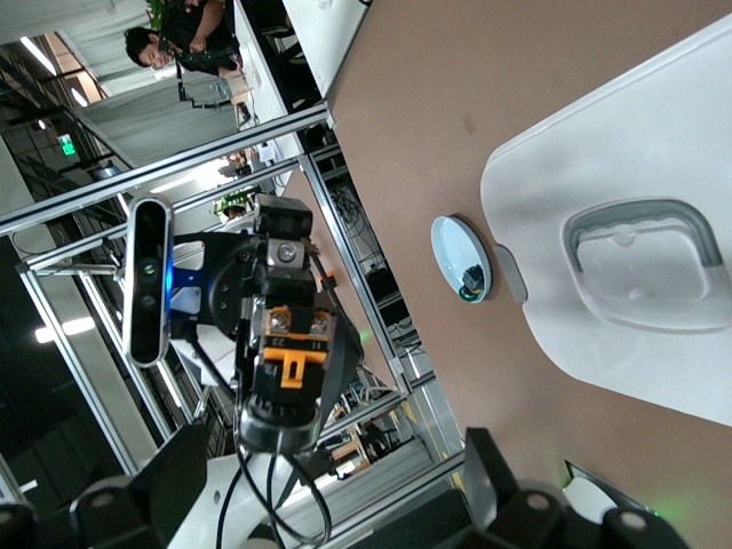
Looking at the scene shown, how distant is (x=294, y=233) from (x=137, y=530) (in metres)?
0.130

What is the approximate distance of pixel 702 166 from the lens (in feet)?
0.752

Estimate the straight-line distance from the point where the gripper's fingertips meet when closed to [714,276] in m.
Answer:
0.232

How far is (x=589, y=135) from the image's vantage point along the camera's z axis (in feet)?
0.932

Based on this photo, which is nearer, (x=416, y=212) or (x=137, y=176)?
(x=416, y=212)

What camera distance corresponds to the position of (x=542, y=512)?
10.0 cm

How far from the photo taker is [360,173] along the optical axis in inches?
49.37

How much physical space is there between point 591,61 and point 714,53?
0.274 meters

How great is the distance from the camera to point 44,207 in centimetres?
110.5

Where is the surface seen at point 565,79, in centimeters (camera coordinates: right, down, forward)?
(21.6, -21.7, 48.3)

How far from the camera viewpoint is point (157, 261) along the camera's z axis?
21.9cm

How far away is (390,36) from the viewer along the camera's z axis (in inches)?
30.88

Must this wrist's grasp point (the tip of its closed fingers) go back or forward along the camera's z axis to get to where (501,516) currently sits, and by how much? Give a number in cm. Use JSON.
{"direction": "back", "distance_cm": 6.3}

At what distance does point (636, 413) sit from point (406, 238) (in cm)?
66.2

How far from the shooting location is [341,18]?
93.7cm

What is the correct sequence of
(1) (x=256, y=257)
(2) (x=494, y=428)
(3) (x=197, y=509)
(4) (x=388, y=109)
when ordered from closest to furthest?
(1) (x=256, y=257) < (3) (x=197, y=509) < (4) (x=388, y=109) < (2) (x=494, y=428)

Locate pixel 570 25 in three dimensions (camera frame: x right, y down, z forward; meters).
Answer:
(0.207, -0.259, 0.452)

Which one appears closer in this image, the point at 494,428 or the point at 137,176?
the point at 494,428

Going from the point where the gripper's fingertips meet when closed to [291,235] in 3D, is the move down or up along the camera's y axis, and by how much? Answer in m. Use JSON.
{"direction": "up", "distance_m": 0.078}

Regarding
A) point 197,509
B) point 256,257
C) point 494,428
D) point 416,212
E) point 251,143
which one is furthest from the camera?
point 251,143

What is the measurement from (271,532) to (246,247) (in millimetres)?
279

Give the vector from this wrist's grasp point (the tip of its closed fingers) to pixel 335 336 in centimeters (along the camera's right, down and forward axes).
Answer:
(-0.8, -2.6, 8.4)

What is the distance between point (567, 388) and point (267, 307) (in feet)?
2.282

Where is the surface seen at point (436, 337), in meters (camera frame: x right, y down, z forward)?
(0.187, 0.172, 1.233)

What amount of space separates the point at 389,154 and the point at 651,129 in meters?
0.798

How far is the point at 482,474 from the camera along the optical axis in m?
0.124

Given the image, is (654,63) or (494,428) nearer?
(654,63)
